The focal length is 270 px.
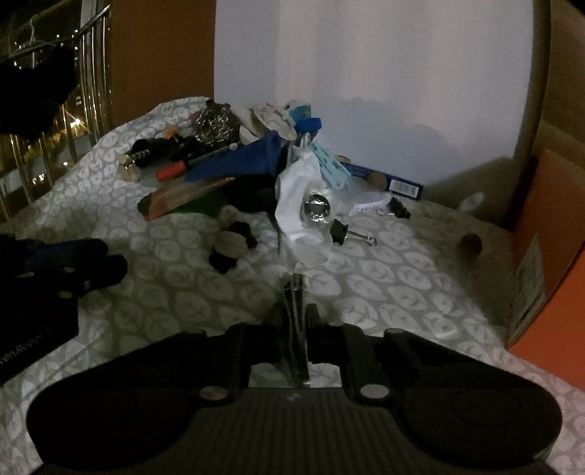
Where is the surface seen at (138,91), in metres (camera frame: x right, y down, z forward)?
(-0.201, -0.205, 0.268)

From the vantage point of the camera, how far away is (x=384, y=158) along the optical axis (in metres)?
0.301

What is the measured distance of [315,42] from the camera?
262 millimetres

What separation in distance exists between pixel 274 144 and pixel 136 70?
0.793 ft

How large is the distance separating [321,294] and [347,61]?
271mm

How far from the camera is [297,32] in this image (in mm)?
264

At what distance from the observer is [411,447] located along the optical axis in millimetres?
37

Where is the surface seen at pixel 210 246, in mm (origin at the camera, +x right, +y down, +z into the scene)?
(-59, -3, 186)

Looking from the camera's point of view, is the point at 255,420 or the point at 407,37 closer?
the point at 255,420

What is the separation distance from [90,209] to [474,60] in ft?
1.442

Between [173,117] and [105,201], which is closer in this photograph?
[105,201]

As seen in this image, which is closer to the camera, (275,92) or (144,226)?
(144,226)

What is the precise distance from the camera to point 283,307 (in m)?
0.124

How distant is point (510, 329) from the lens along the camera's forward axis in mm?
128

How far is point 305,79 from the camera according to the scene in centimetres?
29.7

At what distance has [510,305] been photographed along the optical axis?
0.145 metres

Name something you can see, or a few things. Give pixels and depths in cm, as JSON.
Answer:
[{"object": "binder clip", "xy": [343, 232], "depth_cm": 20.0}, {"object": "blue carton", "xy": [391, 182], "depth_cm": 26.2}]

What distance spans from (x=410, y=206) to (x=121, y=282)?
0.816 feet
